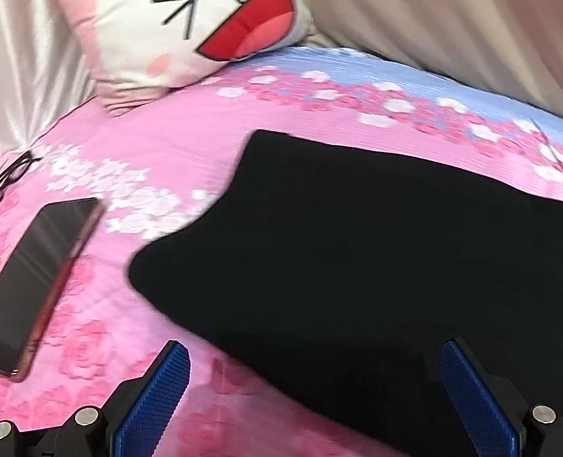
nearer the camera, the bedsheet at 181,158 or the black pants at 413,279:
the black pants
the phone at 32,285 range from camera:
19.3cm
less depth (the spot at pixel 389,197 vs the spot at pixel 157,84):
the spot at pixel 389,197
farther from viewpoint the spot at pixel 484,396 vs the spot at pixel 424,380:
the spot at pixel 424,380
